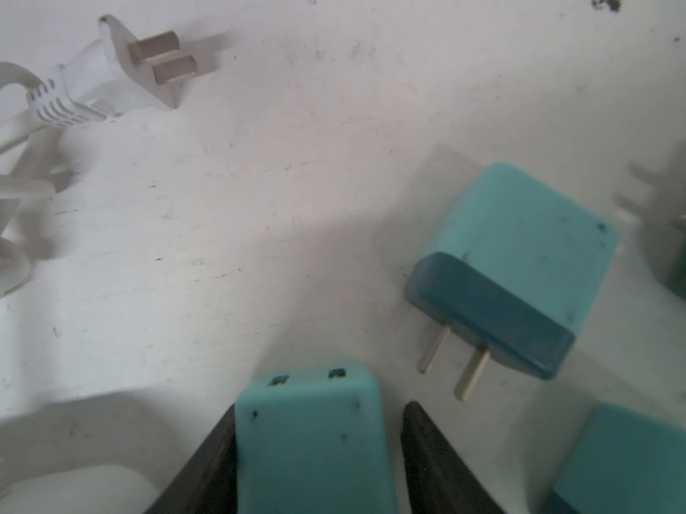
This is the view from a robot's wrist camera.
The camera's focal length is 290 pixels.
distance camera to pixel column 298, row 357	10.1 centimeters.
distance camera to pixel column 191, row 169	10.6 centimeters.
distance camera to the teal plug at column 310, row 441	7.4 centimeters.
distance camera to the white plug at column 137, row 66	9.0 centimeters.
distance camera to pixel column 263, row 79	11.1 centimeters.
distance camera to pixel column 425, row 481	7.6 centimeters.
